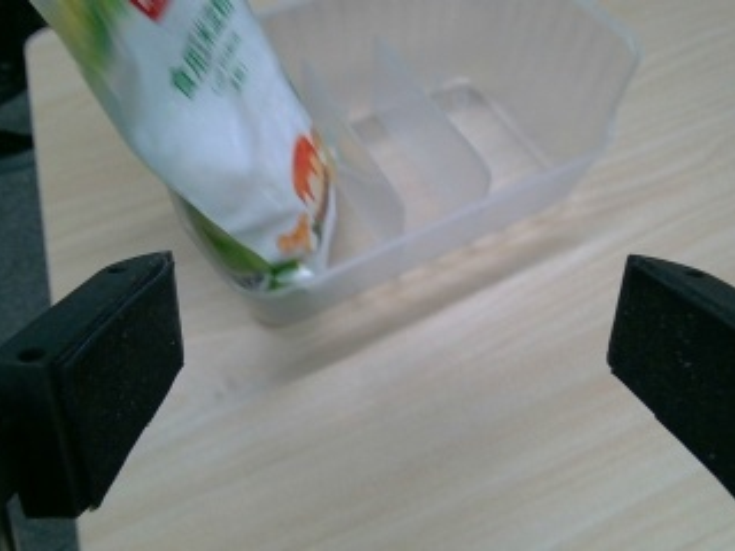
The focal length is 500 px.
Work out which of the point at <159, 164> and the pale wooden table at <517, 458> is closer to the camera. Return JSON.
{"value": "point at <159, 164>"}
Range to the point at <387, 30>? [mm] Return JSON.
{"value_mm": 314}
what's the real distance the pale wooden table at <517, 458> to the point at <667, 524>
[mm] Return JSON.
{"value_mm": 69}
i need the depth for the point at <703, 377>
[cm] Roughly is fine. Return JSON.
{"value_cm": 8}
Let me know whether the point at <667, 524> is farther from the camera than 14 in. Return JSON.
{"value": false}
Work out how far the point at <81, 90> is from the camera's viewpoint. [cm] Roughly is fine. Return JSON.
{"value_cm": 38}
